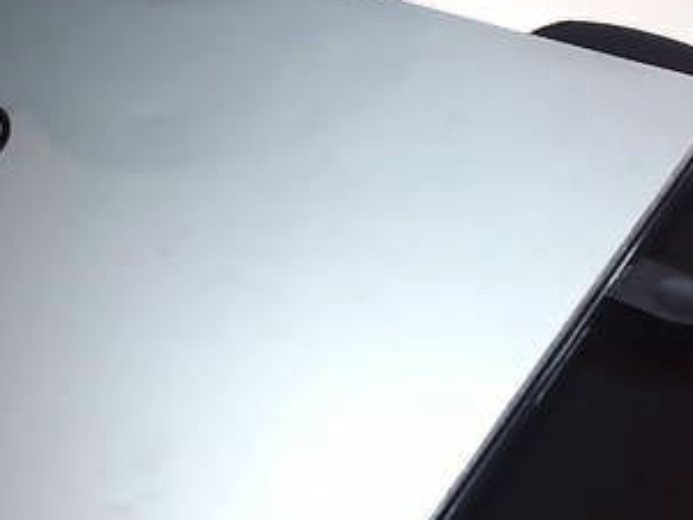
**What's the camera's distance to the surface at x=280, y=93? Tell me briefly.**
The surface at x=280, y=93 sits about 27.1 cm away.

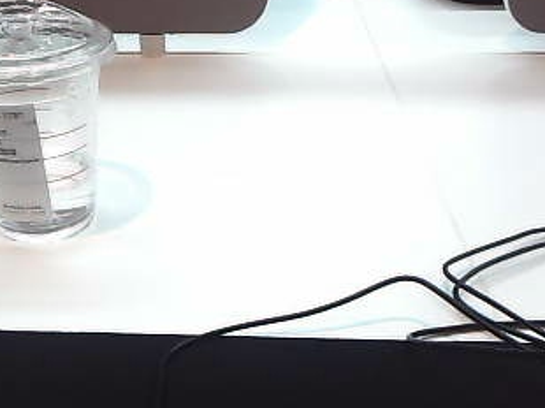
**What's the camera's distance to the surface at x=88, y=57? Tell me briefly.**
The surface at x=88, y=57 sits about 39.0 cm away.

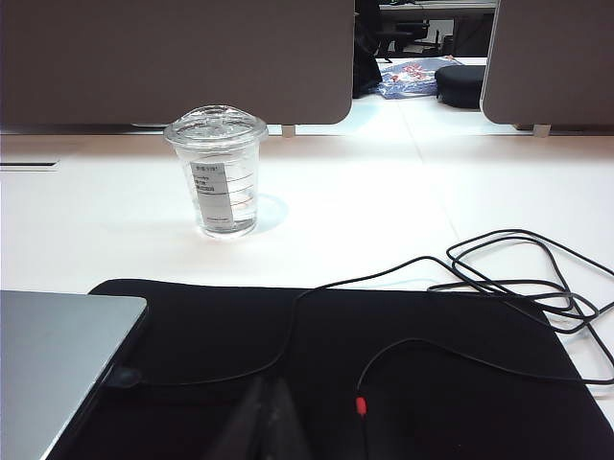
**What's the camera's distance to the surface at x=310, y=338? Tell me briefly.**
The surface at x=310, y=338 sits about 31.1 cm away.

